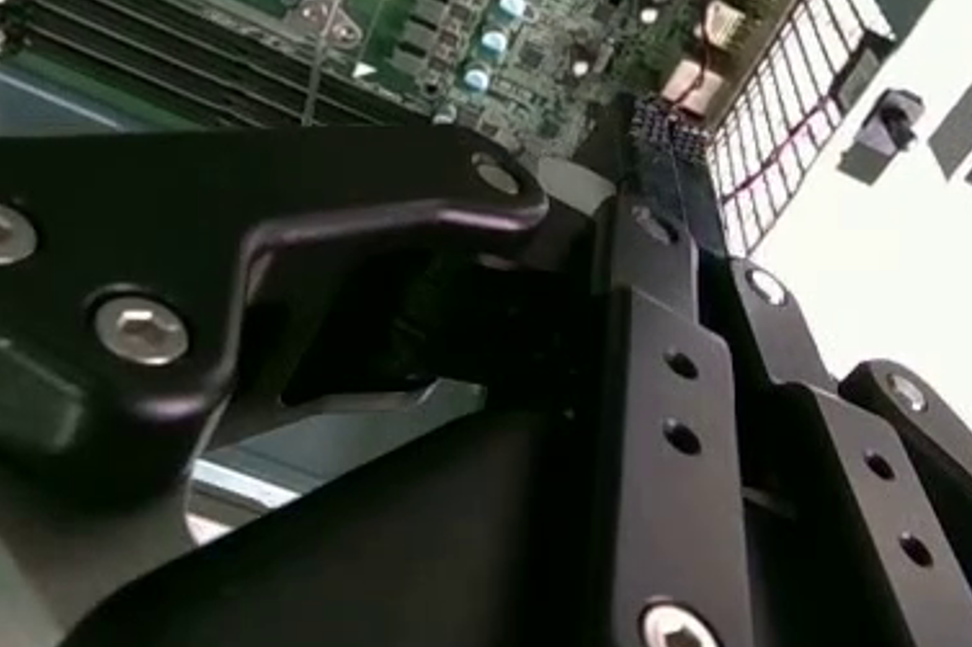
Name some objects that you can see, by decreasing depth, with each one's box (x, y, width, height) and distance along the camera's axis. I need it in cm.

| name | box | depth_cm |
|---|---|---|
| black RAM slot | [26, 5, 276, 119] | 35.0 |
| black RAM slot | [23, 31, 243, 98] | 35.0 |

